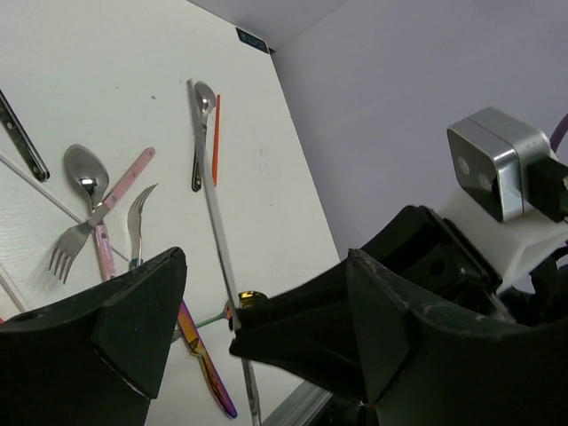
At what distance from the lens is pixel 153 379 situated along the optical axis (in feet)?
0.375

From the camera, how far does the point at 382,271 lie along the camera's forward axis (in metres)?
0.113

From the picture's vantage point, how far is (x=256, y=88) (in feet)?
2.393

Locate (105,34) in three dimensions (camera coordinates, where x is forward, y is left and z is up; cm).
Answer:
(45.8, 22.9, 24.2)

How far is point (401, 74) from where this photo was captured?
0.727 meters

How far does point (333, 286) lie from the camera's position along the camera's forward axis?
0.185 metres

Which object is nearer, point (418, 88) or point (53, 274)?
point (53, 274)

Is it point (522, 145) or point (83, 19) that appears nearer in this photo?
point (522, 145)

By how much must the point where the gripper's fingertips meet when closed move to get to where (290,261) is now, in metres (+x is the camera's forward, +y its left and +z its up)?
(0.491, -0.030, -0.066)

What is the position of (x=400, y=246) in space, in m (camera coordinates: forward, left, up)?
(0.179, -0.064, -0.015)

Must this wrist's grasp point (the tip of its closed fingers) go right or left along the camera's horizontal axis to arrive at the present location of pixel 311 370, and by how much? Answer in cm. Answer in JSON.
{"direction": "right", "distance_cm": 2.4}

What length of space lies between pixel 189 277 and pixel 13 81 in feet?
0.935

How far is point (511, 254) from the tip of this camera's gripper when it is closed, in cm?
11.1

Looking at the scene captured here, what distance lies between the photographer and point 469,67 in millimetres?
658

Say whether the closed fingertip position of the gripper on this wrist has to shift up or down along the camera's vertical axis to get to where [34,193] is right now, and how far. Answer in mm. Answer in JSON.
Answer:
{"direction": "up", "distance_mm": 39}

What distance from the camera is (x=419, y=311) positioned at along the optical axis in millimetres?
80

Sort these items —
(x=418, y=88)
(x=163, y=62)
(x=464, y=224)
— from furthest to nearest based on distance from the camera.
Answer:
(x=418, y=88), (x=163, y=62), (x=464, y=224)

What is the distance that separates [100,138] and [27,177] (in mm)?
99

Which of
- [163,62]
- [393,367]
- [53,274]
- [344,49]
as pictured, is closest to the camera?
[393,367]

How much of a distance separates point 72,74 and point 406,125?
2.003 feet

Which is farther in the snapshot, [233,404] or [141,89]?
[141,89]

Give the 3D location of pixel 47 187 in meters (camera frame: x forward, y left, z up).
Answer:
(0.347, 0.231, 0.029)

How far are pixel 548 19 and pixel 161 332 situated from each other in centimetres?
78.0

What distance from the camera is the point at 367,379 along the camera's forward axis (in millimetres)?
114

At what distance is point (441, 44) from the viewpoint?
67.9cm

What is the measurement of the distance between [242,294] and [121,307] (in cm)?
41.9

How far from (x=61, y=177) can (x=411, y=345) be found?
1.275 ft
